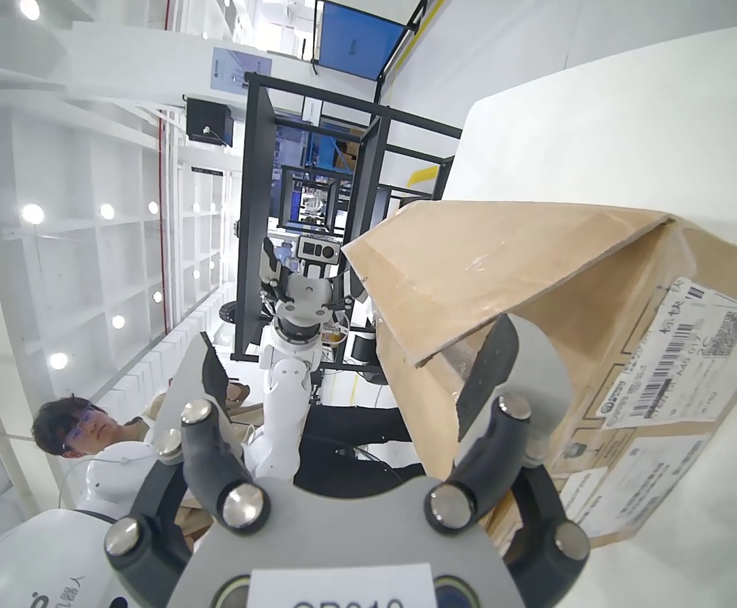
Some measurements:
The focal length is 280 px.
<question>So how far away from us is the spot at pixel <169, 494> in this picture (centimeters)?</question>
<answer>6.7</answer>
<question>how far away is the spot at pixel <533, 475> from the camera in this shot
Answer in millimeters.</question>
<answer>72</answer>
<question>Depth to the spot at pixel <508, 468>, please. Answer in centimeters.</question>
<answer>6.2</answer>
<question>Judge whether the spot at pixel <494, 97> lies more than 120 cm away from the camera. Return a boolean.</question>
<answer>false</answer>
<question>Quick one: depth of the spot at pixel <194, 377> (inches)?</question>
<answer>3.5</answer>
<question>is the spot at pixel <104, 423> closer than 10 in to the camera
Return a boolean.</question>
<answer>false</answer>
